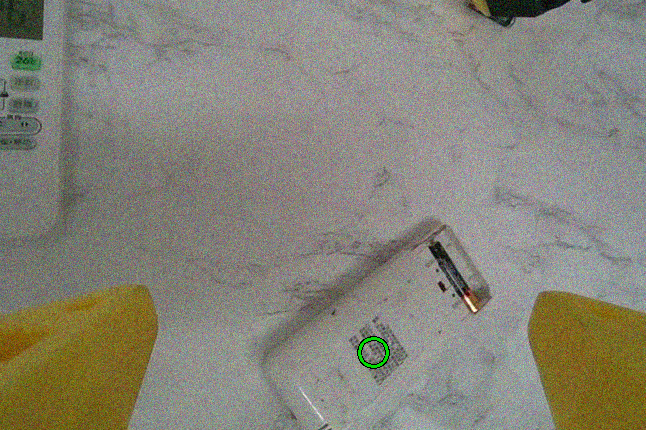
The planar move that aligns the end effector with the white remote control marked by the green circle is 1.4 cm right and 9.3 cm down.
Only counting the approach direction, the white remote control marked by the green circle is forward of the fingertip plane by 6.1 cm.
